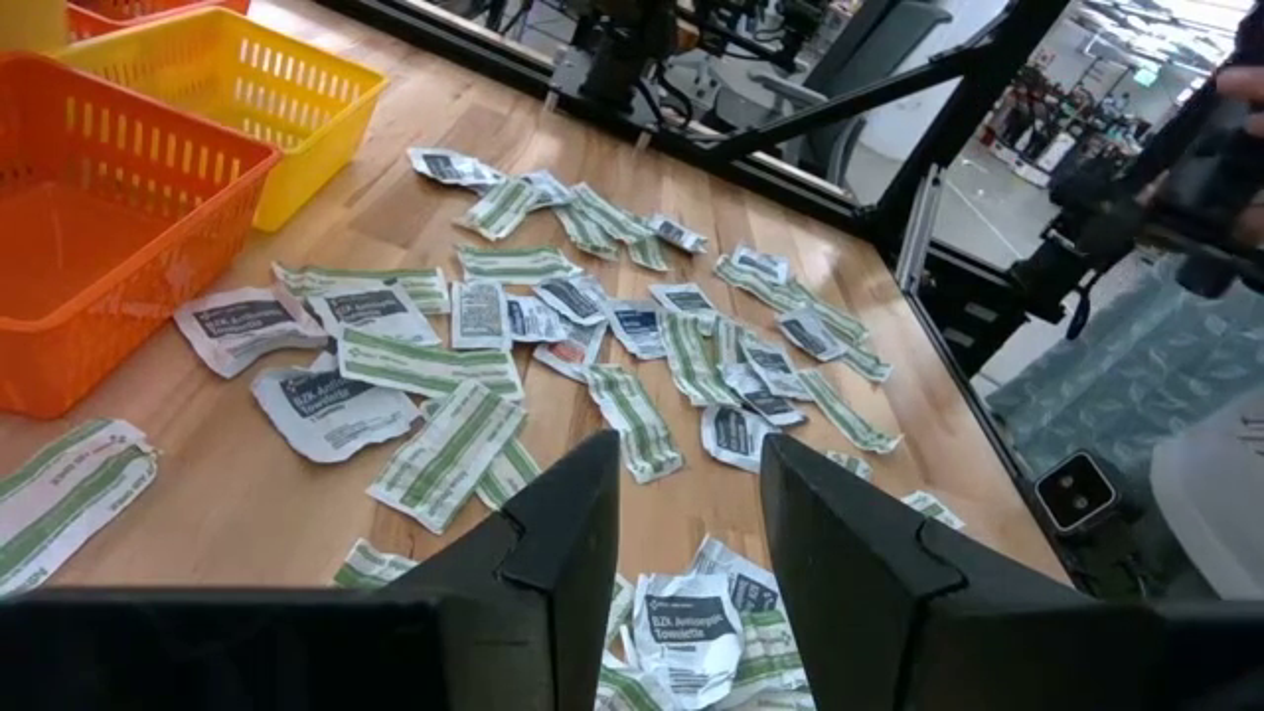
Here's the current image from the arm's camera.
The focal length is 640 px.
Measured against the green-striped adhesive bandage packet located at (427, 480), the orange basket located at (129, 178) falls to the left in the image.
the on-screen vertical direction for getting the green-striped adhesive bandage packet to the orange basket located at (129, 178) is up
